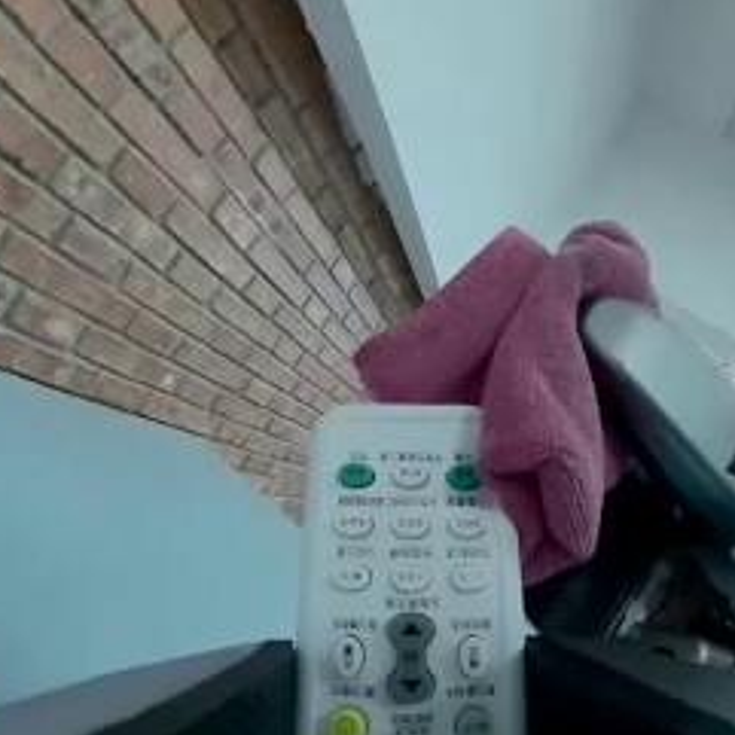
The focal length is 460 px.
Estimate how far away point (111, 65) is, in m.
0.417
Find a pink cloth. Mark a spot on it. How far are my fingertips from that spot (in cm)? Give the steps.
Where the fingertips would meet: pixel (437, 626), depth ≈ 11.0 cm
Pink cloth: pixel (495, 340), depth ≈ 12.1 cm
Ahead = object depth − fingertip depth = 12.1 − 11.0 = 1.1 cm
Right of the fingertips ≈ 1.6 cm
Down from the fingertips ≈ -7.3 cm
Straight-line distance = √(ahead² + right² + down²) = √(1.1² + 1.6² + (-7.3)²) = 7.6 cm
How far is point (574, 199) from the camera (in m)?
1.860
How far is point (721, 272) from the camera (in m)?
1.652
